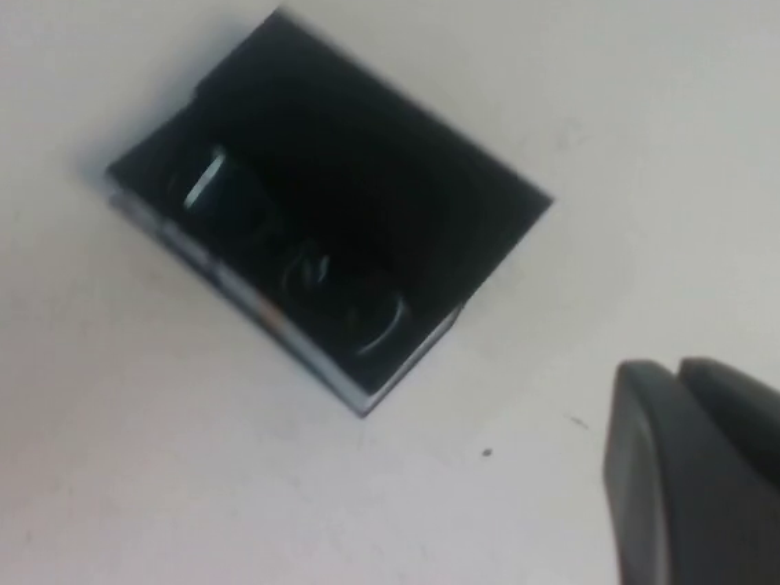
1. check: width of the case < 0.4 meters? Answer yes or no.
yes
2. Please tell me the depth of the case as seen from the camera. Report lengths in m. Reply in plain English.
The depth is 0.383 meters.
